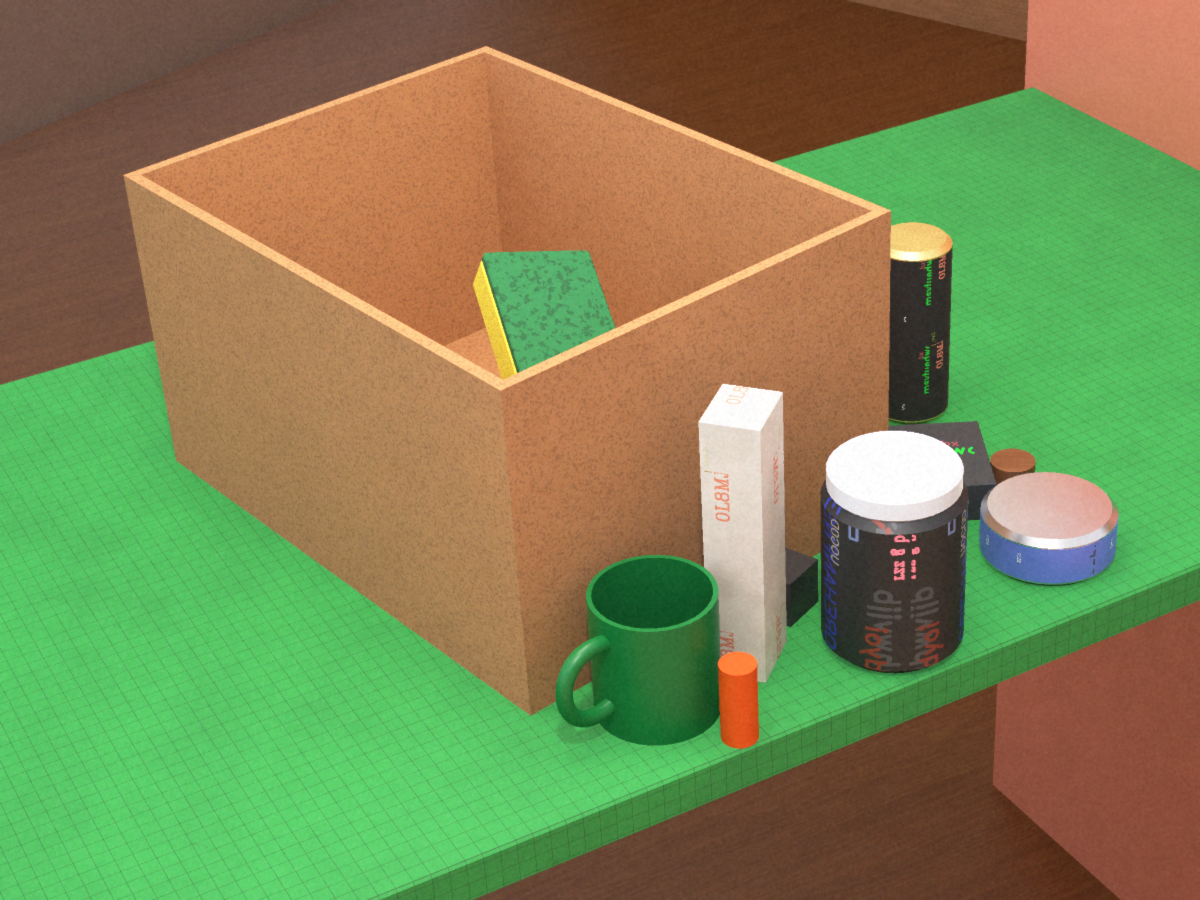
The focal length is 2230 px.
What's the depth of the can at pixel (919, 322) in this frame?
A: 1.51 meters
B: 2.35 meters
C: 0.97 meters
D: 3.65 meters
A
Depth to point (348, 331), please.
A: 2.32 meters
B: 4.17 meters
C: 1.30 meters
C
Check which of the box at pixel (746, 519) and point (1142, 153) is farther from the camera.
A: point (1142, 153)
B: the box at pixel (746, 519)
A
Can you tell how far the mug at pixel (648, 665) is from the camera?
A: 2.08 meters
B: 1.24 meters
B
